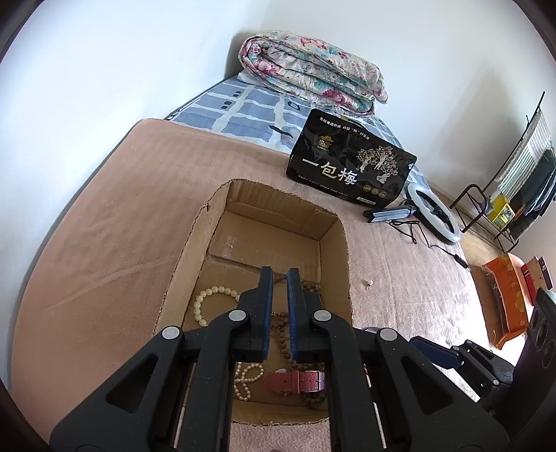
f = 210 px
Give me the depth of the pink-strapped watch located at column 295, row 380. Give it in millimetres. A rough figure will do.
Roughly 144 mm.

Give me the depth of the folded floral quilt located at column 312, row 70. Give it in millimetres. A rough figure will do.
Roughly 803 mm.

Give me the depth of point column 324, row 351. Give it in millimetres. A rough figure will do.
Roughly 65 mm.

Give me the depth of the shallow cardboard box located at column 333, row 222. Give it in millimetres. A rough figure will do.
Roughly 299 mm.

